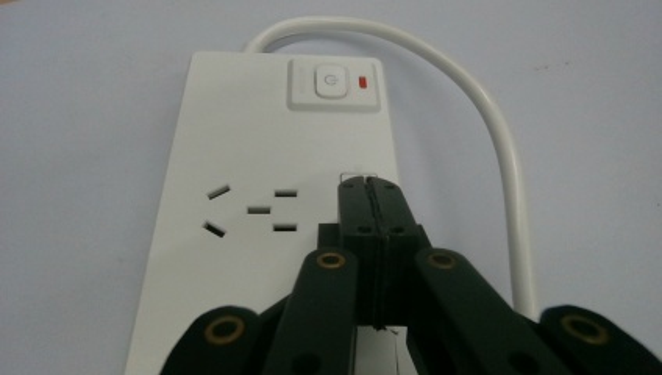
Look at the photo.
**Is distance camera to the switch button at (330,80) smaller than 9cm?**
no

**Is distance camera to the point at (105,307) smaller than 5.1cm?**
no

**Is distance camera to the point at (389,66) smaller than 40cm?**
yes

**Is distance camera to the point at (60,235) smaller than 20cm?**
yes

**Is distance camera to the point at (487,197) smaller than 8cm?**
no

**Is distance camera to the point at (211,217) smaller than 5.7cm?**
no

